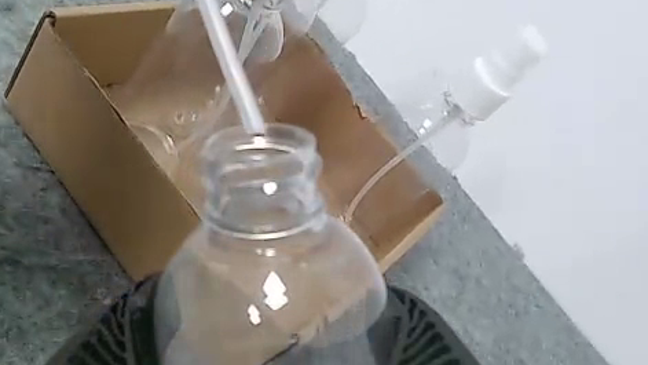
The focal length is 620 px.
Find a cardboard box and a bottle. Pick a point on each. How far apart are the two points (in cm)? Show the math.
Cardboard box: at (88, 152), depth ≈ 23.5 cm
Bottle: at (273, 294), depth ≈ 10.9 cm
Gap across the image ≈ 8.0 cm
Depth gap = 23.5 − 10.9 = 12.6 cm
Straight-line distance = √(gap across the image² + depth gap²) = √(8.0² + 12.6²) = 14.9 cm
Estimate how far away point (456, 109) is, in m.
0.272
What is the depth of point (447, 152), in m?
0.290
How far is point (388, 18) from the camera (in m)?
0.474
